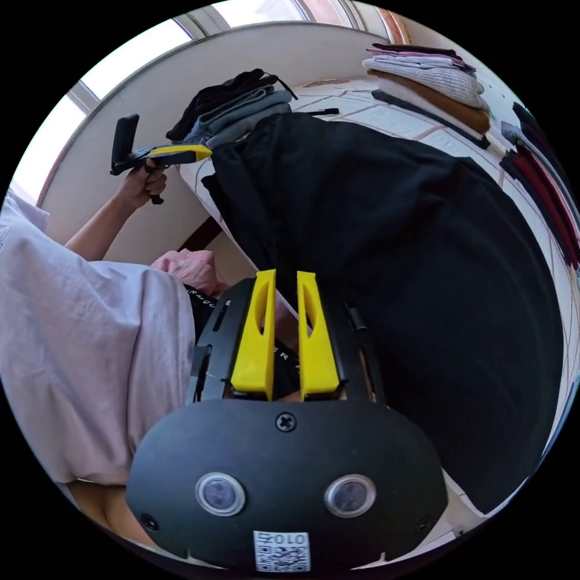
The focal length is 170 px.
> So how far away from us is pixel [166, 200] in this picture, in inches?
That's 29 in.
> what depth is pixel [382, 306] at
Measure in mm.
Its depth is about 146 mm.
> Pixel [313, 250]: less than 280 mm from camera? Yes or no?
Yes.
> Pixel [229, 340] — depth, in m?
Pixel [229, 340] sits about 0.08 m away.
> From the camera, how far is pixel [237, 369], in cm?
The camera is 7 cm from pixel [237, 369].
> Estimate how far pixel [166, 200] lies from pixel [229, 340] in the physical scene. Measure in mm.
~1126 mm
